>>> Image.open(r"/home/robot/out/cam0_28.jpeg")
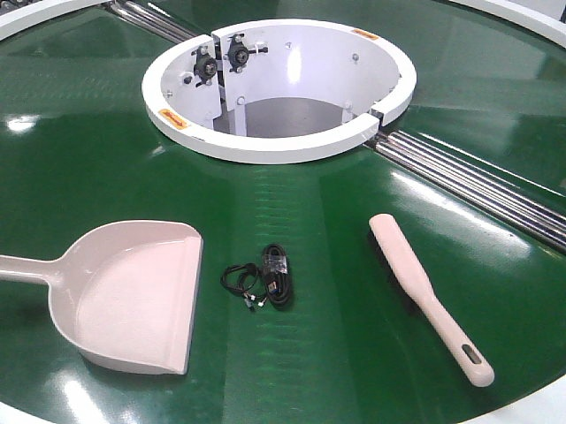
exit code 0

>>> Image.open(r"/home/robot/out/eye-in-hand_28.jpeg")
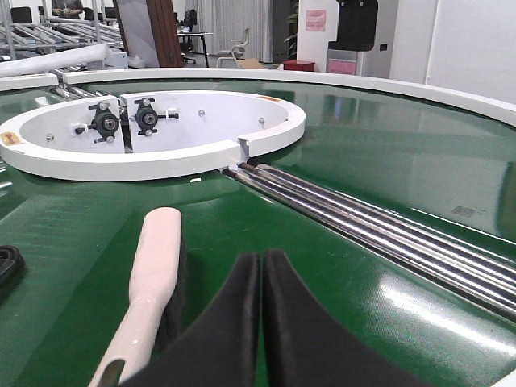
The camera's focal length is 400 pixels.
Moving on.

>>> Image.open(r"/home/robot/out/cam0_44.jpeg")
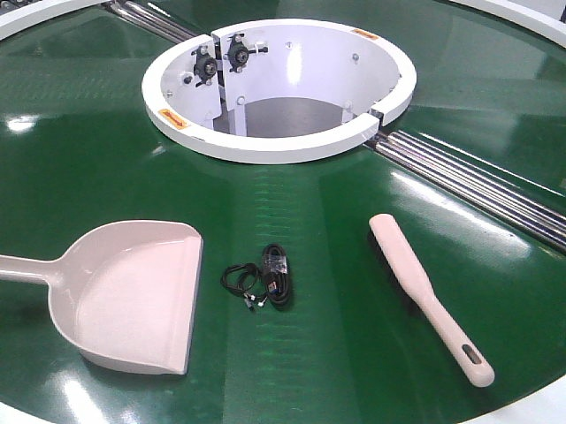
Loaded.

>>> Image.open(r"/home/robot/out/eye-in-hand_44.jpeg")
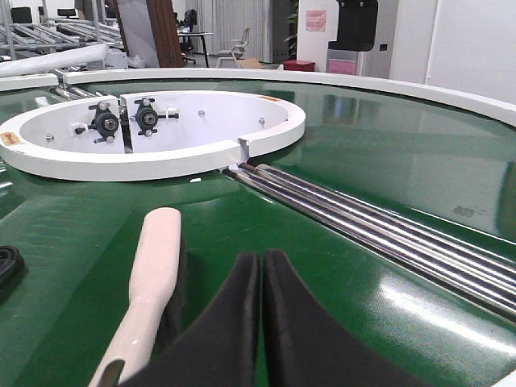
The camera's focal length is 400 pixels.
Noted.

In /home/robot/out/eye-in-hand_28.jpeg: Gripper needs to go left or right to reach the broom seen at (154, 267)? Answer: I'm going with left.
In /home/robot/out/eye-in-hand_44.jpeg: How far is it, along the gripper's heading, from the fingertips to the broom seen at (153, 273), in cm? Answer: It's 17 cm.
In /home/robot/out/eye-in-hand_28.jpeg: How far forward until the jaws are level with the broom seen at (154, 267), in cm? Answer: Looks like 18 cm.
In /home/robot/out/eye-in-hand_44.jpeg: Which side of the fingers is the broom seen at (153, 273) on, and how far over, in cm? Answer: Should be 8 cm left.
